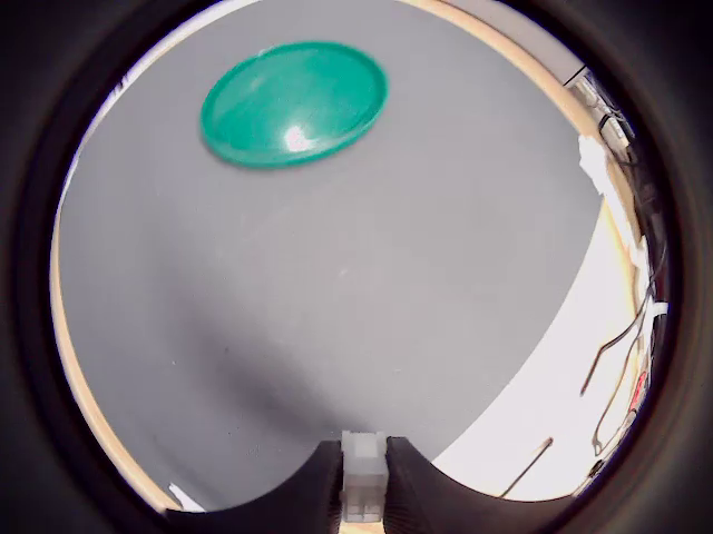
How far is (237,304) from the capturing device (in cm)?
10.4

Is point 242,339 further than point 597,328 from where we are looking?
No

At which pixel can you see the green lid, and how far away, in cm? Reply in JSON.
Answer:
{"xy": [294, 104], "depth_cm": 11.1}

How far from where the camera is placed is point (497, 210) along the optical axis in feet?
0.391

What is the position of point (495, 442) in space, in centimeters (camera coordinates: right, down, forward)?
(6.3, 7.7, 10.9)

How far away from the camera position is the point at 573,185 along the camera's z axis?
0.428 feet

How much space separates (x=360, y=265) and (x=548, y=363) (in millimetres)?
102

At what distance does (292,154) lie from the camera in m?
0.106

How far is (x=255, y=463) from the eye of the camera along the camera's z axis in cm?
9.7

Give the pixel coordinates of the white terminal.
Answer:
(363, 477)

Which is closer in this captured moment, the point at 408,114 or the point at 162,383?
the point at 162,383

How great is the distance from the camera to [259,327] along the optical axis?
4.09 inches

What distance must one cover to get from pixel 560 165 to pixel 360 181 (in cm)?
12.4

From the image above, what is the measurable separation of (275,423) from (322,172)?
0.095m

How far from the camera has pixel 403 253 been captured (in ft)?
0.368

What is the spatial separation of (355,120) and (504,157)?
7.1 centimetres

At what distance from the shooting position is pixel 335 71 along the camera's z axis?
4.52 inches

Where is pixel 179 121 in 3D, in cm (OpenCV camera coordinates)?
(-9.1, -7.9, 10.7)
